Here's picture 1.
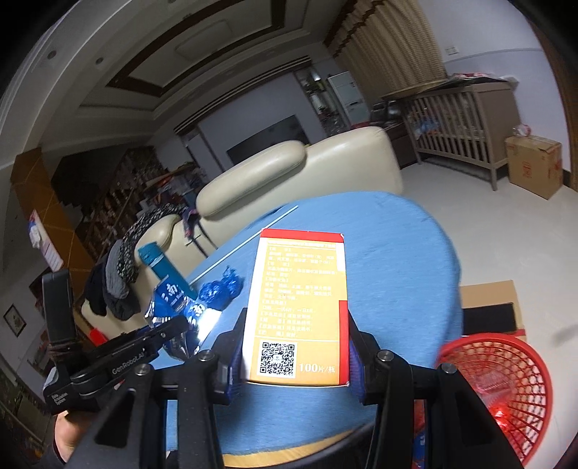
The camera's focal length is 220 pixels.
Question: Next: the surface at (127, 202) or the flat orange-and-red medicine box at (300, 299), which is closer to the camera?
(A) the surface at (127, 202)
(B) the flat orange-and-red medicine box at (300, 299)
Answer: (B)

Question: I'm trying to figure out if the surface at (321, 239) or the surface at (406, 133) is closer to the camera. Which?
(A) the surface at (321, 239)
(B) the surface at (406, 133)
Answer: (A)

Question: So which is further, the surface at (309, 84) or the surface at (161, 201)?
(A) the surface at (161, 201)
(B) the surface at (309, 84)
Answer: (B)

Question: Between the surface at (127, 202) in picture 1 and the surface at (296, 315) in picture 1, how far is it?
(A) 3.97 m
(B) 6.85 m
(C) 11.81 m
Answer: (A)

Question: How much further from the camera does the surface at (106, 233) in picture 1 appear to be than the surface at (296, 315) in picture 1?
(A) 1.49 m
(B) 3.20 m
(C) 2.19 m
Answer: (C)

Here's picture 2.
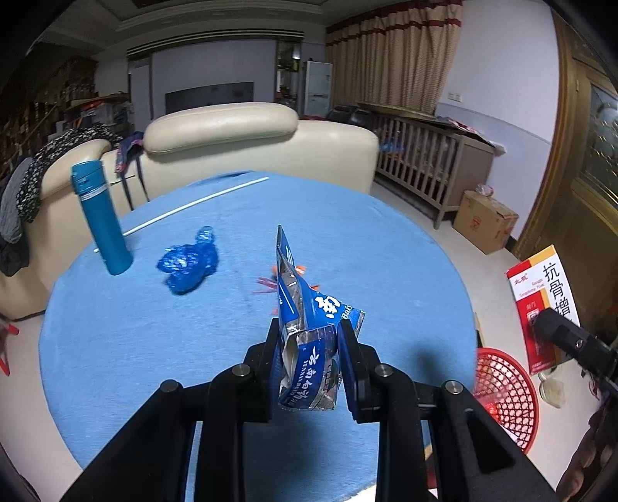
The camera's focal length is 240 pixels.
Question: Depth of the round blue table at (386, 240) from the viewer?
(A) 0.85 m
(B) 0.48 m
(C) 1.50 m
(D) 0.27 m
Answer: (B)

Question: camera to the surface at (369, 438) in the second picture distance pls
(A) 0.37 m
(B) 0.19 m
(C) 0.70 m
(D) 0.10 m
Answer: (B)

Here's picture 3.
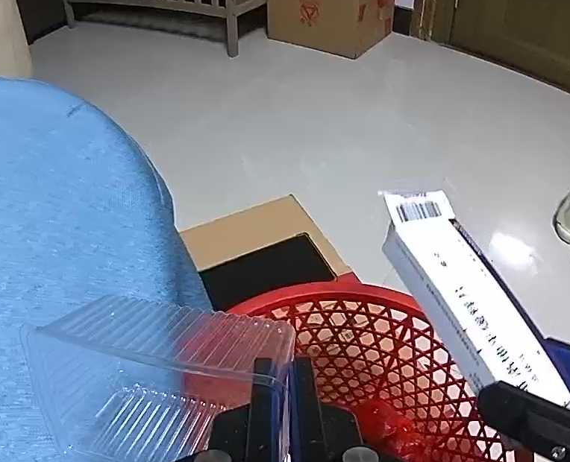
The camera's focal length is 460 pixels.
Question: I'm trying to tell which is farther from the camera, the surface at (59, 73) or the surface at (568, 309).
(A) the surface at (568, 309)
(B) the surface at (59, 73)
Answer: (B)

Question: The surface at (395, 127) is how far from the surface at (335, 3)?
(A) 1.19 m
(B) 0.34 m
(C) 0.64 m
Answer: (C)

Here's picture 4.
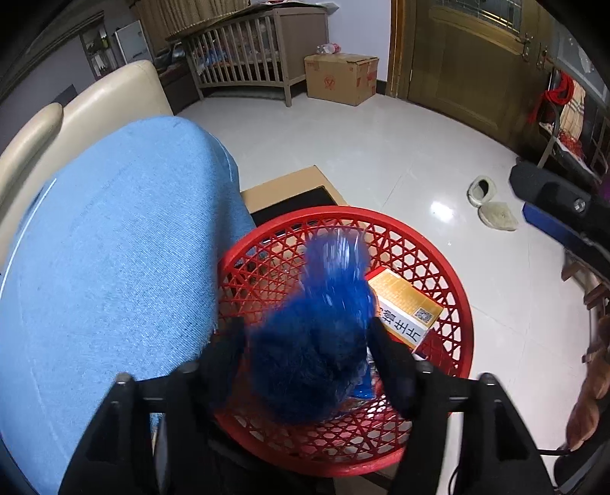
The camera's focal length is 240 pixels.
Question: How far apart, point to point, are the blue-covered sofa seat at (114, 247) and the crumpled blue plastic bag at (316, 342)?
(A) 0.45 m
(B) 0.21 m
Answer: (B)

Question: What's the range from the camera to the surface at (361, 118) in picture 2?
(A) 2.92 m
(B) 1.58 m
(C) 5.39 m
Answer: (A)

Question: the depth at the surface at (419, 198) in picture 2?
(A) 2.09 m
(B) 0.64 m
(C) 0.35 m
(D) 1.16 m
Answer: (A)

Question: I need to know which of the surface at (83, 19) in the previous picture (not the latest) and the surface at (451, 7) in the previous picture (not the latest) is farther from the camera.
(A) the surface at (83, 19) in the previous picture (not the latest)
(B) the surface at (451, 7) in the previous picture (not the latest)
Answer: (A)

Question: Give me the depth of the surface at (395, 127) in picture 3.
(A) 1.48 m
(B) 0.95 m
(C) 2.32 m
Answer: (A)

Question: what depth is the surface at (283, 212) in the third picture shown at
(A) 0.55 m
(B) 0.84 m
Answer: (A)

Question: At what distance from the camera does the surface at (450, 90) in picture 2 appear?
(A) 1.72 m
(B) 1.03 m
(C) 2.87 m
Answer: (A)

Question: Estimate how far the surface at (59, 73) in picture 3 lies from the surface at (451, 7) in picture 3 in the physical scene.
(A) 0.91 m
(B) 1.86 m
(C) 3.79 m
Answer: (B)

